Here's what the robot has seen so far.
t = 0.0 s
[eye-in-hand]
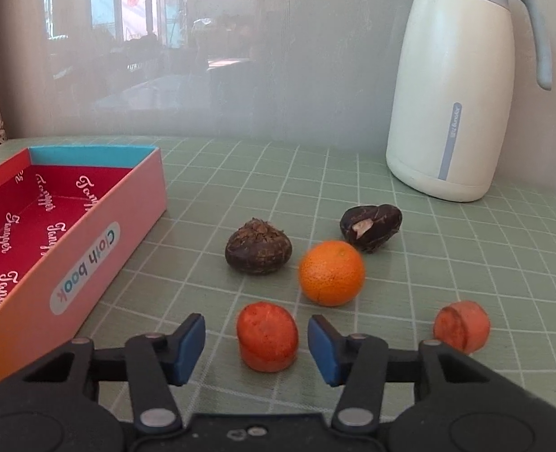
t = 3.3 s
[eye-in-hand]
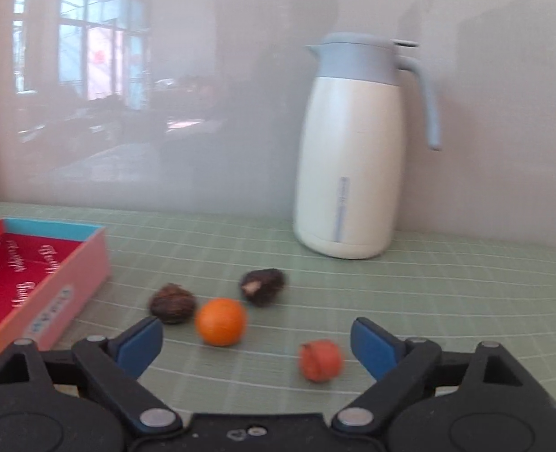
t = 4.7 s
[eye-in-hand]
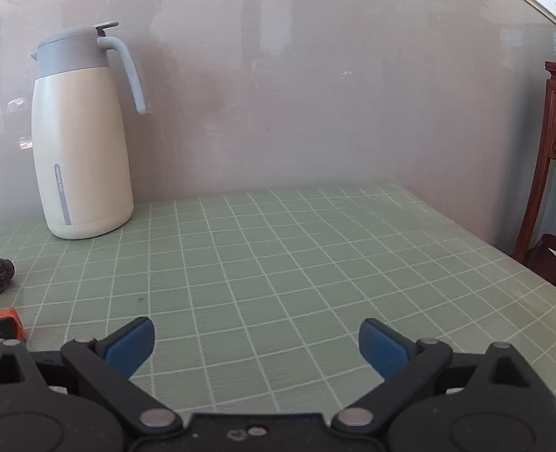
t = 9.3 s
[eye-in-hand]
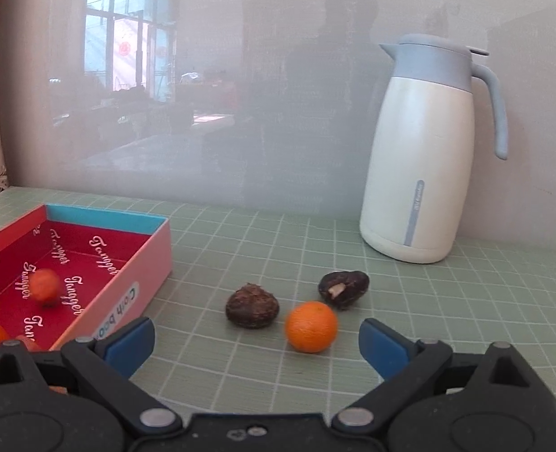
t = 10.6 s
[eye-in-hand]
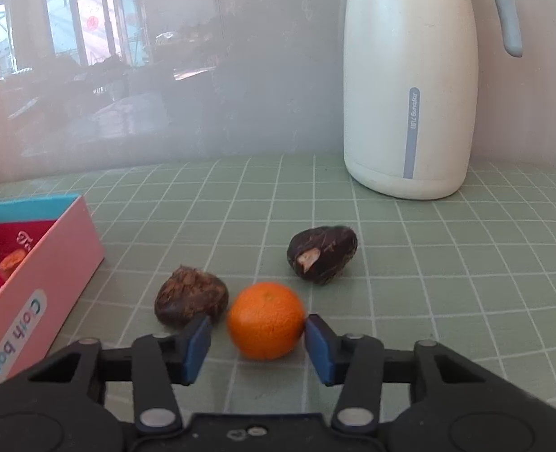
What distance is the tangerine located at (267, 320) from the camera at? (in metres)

0.134

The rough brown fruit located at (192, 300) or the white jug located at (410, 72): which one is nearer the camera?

rough brown fruit

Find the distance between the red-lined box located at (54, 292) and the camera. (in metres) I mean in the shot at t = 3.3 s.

0.217

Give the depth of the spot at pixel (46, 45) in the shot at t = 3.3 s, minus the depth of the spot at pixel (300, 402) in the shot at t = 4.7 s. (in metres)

0.252

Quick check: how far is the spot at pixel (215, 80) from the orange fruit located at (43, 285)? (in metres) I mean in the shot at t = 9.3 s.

0.353

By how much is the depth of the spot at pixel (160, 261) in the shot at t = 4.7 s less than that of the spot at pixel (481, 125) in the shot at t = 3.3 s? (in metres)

0.096

